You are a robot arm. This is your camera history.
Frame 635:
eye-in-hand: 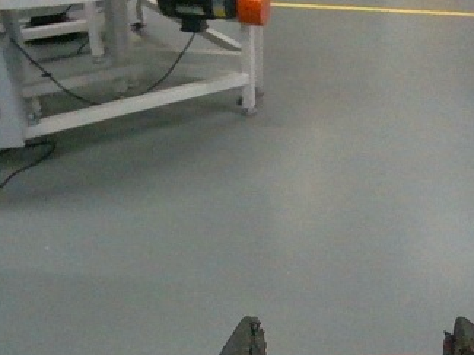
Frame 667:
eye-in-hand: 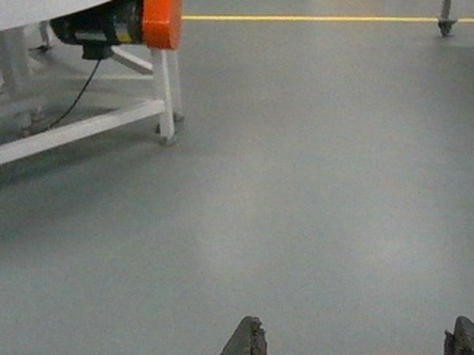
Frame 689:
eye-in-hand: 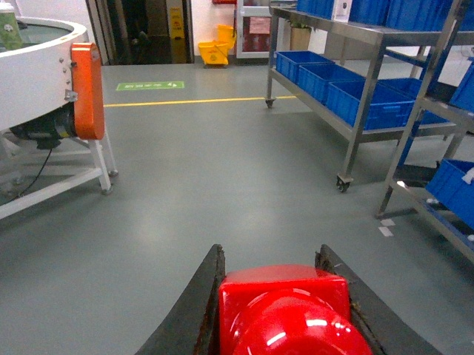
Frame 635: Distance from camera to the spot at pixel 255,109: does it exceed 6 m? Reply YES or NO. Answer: NO
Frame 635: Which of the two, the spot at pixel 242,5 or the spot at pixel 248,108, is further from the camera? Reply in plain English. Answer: The spot at pixel 248,108, by depth.
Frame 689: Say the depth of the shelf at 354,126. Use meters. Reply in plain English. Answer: I'd say 1.61 m.
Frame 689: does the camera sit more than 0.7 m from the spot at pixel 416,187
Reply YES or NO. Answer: YES
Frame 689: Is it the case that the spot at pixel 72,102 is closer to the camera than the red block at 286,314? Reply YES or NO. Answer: NO
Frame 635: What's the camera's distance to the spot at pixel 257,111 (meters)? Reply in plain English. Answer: It's 2.42 m away.
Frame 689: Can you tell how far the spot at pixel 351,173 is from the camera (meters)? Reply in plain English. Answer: Approximately 2.01 m.
